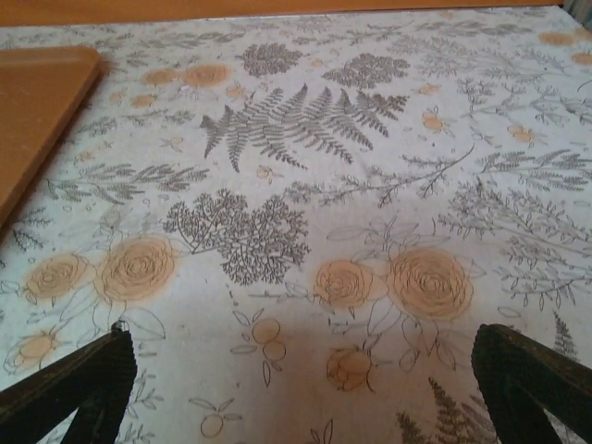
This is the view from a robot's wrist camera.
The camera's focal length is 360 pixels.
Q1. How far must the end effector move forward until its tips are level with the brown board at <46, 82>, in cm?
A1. 25.1 centimetres.

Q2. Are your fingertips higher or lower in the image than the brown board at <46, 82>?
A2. Lower.

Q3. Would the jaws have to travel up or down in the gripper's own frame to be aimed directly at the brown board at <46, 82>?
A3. Up.

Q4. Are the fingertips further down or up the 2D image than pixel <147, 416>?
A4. Up.

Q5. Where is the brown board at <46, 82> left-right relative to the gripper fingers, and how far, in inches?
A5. Left: 8.5 inches.

